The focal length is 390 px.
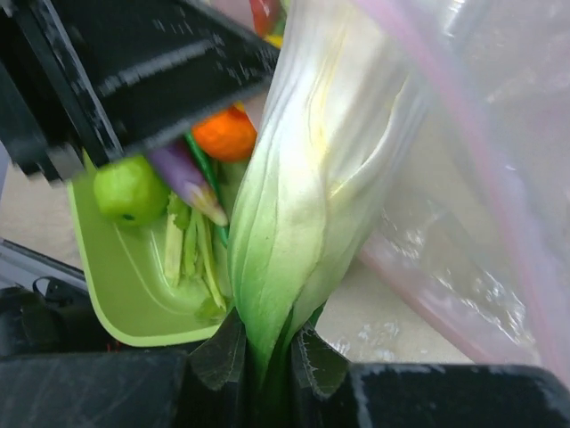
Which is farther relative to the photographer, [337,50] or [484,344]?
[484,344]

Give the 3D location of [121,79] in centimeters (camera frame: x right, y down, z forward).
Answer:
(-5.5, -4.5, 12.8)

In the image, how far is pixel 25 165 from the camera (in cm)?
10.7

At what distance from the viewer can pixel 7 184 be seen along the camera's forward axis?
0.568m

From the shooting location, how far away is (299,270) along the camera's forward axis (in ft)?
0.353

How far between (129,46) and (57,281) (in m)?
0.463

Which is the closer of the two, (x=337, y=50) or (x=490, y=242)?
(x=337, y=50)

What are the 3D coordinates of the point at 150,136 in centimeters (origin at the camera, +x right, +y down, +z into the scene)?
(-4.8, -2.8, 13.7)

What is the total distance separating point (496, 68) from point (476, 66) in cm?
1.6

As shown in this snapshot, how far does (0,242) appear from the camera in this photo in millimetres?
563

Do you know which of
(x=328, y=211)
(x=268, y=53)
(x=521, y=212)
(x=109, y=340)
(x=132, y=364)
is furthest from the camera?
(x=109, y=340)

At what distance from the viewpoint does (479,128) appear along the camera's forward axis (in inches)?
12.80

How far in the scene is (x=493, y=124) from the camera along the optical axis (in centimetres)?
32.3

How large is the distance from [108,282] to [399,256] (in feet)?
0.943

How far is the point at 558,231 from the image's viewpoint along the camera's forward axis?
303mm

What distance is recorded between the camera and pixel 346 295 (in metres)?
0.355

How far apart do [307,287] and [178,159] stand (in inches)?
11.01
